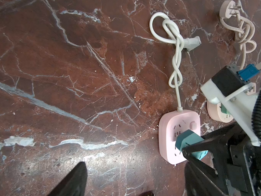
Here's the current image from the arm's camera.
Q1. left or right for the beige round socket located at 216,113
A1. Right

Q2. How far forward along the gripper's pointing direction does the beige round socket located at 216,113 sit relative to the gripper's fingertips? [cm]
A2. About 20.8 cm

